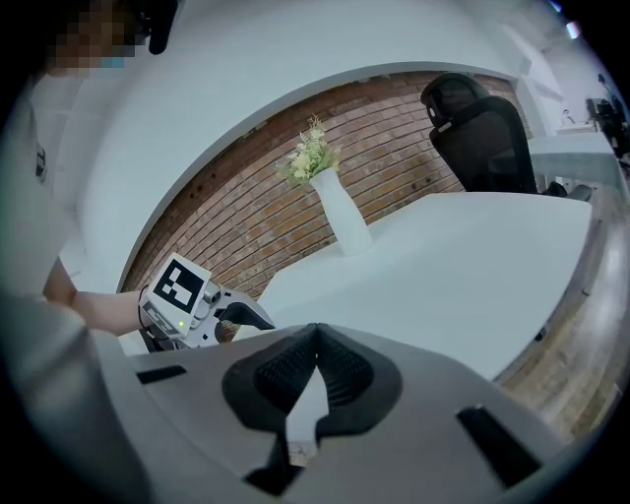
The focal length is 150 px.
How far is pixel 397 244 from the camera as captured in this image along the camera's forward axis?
1.094 ft

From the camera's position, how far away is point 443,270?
186 mm

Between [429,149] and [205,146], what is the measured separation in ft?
3.823

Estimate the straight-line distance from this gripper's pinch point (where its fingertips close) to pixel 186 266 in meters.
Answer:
0.179

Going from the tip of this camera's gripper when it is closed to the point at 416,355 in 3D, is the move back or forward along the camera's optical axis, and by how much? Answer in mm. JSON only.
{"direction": "back", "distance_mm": 53}

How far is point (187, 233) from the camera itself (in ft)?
2.608

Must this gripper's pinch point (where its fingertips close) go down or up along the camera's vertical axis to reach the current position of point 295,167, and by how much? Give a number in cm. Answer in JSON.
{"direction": "up", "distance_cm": 28.6}

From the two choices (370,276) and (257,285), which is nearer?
(370,276)

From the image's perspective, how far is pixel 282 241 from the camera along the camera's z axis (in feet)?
2.589

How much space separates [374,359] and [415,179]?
0.900 meters

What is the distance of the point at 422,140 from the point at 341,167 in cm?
50.9

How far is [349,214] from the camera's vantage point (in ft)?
1.235

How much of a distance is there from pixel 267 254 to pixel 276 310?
510 millimetres

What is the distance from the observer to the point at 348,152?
0.652 meters

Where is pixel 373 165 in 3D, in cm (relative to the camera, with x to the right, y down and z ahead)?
(28.5, -42.8, 66.4)

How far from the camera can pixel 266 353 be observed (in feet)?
0.205

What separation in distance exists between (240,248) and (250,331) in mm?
609

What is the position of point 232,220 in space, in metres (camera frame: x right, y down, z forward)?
(-0.472, -0.169, 0.766)

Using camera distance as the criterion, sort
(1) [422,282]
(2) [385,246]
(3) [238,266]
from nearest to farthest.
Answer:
(1) [422,282] < (2) [385,246] < (3) [238,266]

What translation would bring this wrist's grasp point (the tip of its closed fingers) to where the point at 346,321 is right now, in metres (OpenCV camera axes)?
(0.053, 0.053, 0.104)

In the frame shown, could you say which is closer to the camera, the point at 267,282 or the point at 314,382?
the point at 314,382

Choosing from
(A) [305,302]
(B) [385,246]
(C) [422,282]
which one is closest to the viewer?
(C) [422,282]

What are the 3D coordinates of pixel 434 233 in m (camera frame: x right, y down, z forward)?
(0.261, -0.038, 0.280)

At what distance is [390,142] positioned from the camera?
624 millimetres

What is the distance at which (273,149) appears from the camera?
0.657 m

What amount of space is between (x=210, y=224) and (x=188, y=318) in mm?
831

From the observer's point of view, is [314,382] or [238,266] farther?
[238,266]
